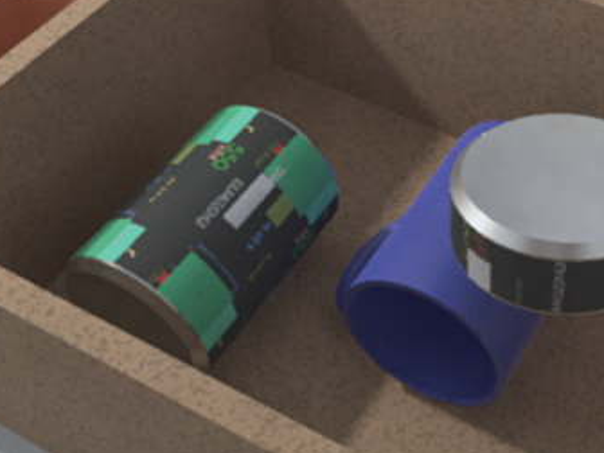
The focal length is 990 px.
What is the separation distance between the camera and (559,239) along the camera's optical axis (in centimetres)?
33.0

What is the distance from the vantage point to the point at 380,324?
441 mm

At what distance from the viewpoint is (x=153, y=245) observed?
0.410 m

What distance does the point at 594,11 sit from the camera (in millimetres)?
428

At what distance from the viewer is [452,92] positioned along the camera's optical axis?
0.517 metres

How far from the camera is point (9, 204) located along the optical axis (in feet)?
1.464

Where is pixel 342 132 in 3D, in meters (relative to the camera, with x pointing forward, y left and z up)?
(0.548, -0.022, 0.052)

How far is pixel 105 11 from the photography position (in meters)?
0.445

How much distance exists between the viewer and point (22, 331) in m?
0.348

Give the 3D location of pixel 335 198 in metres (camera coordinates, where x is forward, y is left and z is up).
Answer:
(0.465, -0.016, 0.013)

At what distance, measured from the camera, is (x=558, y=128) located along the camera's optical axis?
378 millimetres
